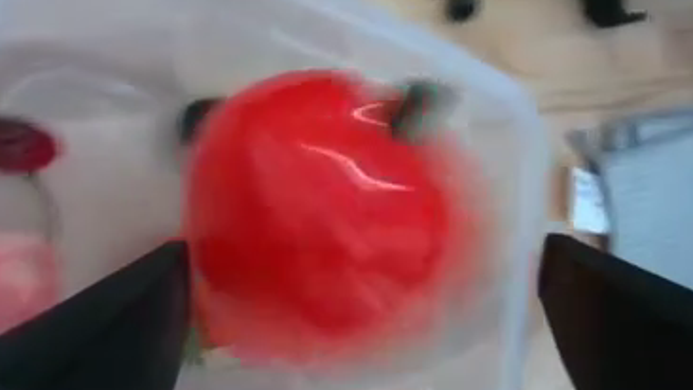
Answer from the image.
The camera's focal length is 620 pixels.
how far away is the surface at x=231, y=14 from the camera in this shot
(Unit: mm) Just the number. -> 221
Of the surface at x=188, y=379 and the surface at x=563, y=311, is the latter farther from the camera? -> No
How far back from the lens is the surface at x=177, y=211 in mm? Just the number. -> 211
